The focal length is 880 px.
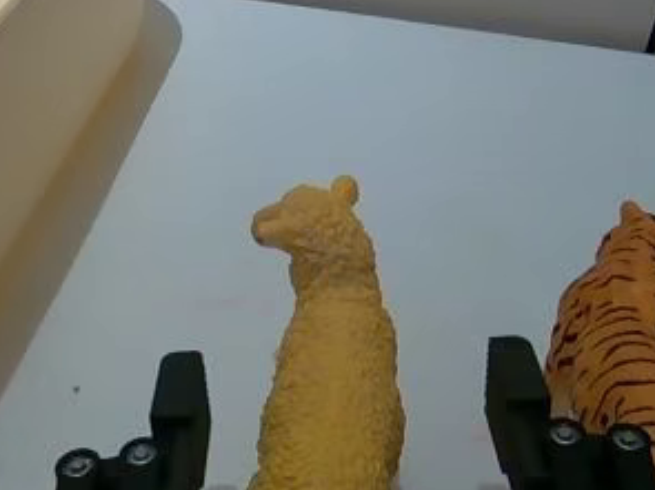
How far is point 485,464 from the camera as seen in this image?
0.722 feet

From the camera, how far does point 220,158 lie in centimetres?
30.2

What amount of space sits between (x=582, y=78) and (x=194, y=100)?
0.535 feet

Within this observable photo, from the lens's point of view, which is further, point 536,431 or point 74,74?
point 74,74

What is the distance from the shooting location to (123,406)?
0.733 ft

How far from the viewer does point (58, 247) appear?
26.2 centimetres

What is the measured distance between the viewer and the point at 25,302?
0.24m

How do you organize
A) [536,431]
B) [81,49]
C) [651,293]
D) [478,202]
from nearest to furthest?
[536,431] < [651,293] < [81,49] < [478,202]

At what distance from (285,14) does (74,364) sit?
0.664ft

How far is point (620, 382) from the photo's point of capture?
6.93 inches

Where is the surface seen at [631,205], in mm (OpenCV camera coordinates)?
(77, -10, 219)

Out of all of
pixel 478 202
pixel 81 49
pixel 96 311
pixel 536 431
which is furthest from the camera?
pixel 478 202

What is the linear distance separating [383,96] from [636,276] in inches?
6.41

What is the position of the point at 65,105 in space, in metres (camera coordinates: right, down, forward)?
(-0.080, -0.043, 0.264)

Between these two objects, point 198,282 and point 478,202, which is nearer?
point 198,282

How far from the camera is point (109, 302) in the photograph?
24.9cm

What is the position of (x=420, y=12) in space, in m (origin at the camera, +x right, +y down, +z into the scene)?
(0.043, -0.107, 0.396)

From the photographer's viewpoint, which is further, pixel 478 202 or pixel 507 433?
pixel 478 202

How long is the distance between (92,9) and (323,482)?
0.582 feet

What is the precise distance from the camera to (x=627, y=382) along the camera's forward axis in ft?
0.57

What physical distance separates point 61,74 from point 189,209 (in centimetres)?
5.8

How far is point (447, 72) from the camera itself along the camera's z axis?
1.167 feet

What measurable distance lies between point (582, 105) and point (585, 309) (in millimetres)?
173
